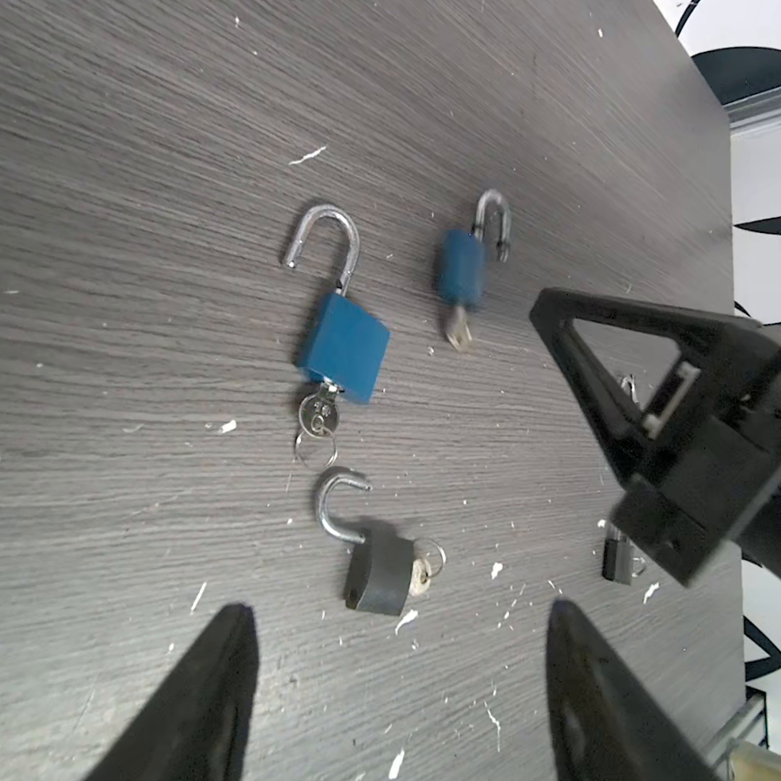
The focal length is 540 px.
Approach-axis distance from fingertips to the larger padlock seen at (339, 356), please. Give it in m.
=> 0.141 m
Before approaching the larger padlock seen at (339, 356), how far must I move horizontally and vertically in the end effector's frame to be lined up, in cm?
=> 2.1 cm left; 2.6 cm down
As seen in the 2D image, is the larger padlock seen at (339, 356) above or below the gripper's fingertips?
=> above
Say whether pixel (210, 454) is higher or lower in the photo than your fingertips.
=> higher
